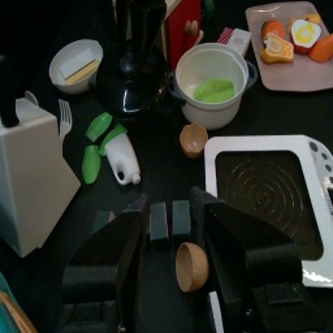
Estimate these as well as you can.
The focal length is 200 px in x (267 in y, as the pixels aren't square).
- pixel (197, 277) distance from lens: 25.7 cm
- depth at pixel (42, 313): 29.9 cm
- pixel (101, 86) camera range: 35.4 cm
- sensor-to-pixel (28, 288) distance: 31.6 cm
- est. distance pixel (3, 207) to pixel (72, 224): 9.9 cm
